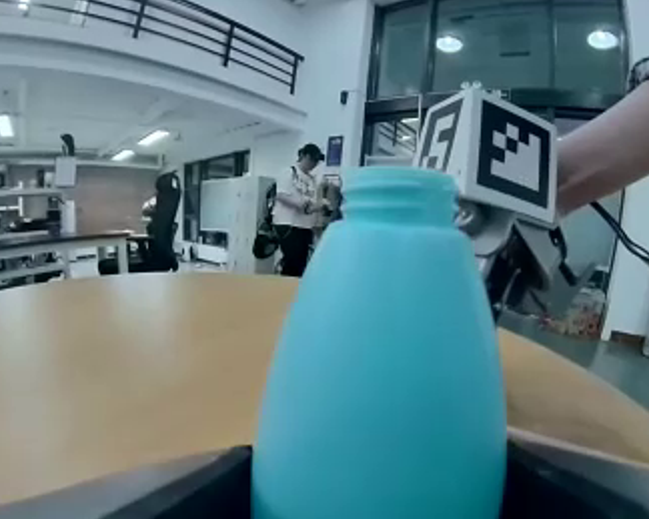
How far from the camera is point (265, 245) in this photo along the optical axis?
107.90 inches

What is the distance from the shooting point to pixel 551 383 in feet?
0.793

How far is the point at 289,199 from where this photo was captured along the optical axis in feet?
8.021

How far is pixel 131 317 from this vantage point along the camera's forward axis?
37.7 cm

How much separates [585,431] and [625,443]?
35 mm

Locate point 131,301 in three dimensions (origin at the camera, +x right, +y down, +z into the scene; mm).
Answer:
(-310, 59, 448)

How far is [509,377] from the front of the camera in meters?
0.258

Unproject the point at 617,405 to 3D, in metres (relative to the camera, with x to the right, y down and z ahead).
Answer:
(0.276, 0.132, 0.186)

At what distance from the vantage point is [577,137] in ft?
0.590

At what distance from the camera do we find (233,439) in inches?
6.50

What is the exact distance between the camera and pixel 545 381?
247mm

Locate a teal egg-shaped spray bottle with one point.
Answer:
(377, 411)
